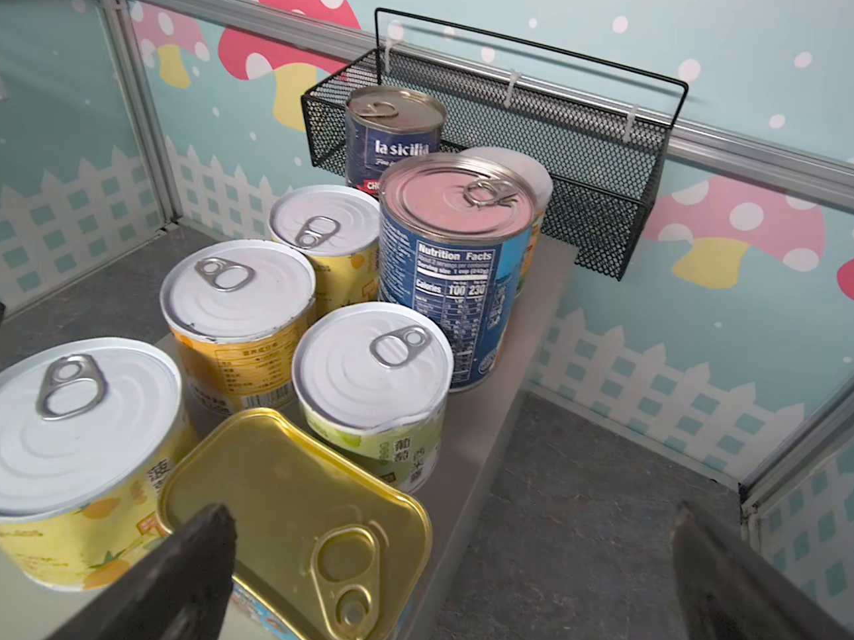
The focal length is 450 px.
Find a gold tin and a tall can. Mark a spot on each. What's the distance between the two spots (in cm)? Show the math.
Gold tin: pixel (331, 534), depth ~ 16.2 cm
Tall can: pixel (459, 206), depth ~ 23.3 cm
Difference in the image plane ~ 13.2 cm
Depth difference = 23.3 - 16.2 = 7.1 cm
Straight-line distance = sqrt(difference in the image plane**2 + depth difference**2) = sqrt(13.2**2 + 7.1**2) = 15.0 cm
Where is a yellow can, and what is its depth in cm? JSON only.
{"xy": [61, 449], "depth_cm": 16.3}
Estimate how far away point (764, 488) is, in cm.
64.1
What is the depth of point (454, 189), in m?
0.24
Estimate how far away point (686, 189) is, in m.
0.52
